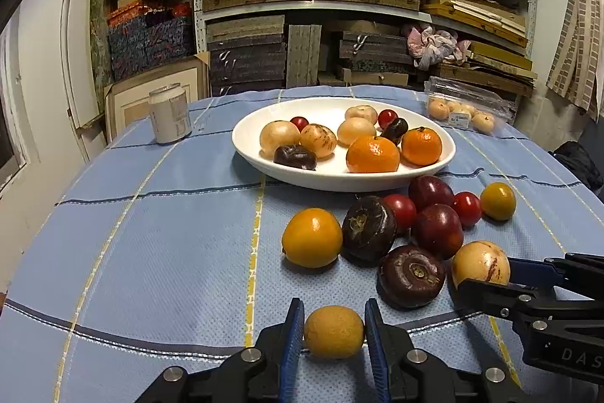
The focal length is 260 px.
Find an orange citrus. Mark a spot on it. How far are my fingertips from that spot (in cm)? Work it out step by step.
Where the fingertips would meet: pixel (334, 307), depth: about 13.1 cm
Orange citrus: pixel (370, 153), depth: about 21.4 cm
Forward = object depth - fingertip depth = 21.4 - 13.1 = 8.3 cm
Right of the fingertips: about 3.0 cm
Down from the fingertips: about -10.7 cm
Total distance = sqrt(forward^2 + right^2 + down^2) = sqrt(8.3^2 + 3.0^2 + (-10.7)^2) = 13.9 cm
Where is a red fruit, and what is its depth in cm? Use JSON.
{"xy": [436, 230], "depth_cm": 16.6}
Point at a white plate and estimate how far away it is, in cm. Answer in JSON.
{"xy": [327, 111], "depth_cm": 36.9}
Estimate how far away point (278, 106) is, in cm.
34.0
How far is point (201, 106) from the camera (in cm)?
47.5
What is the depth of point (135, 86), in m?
0.869
